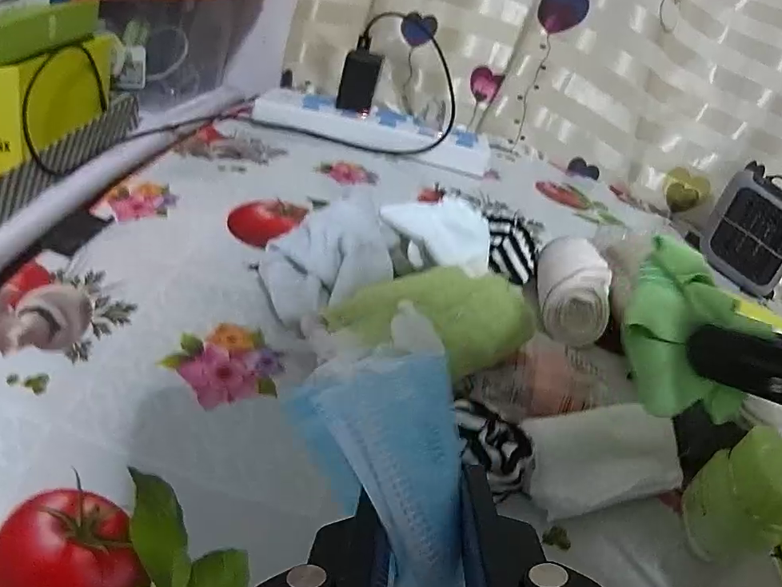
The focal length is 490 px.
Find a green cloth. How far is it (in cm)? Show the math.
Position in the image: (480, 318)
Edges: (368, 285), (521, 346)
Size in the image = sqrt((521 - 368)^2 + (346 - 285)^2) = 165 px
Real size ≈ 8.4 cm
Distance from the camera = focal length * real size / size in the image = 490 * 8.4 / 165 = 24.9 cm
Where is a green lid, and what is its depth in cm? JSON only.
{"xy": [773, 481], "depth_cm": 17.3}
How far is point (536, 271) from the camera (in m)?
0.334
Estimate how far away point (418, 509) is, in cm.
10.5
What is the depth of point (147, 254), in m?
0.263
